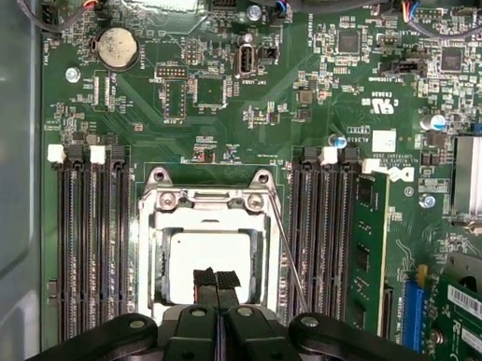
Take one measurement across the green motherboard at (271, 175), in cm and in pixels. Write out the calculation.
Actual size ≈ 22.5 cm
Edges: (42, 169), (453, 181)
Apparent size = √((453 − 42)² + (181 − 169)²) = 411 px
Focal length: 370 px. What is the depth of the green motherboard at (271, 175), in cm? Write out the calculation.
Depth = focal length × actual size ÷ apparent size = 370 × 22.5 ÷ 411 = 20.3 cm
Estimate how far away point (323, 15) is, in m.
0.198
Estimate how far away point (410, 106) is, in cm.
20.1
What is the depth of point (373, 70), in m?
0.199
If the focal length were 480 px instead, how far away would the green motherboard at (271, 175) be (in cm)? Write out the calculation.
Depth = focal length × actual size ÷ apparent size = 480 × 22.5 ÷ 411 = 26.3 cm
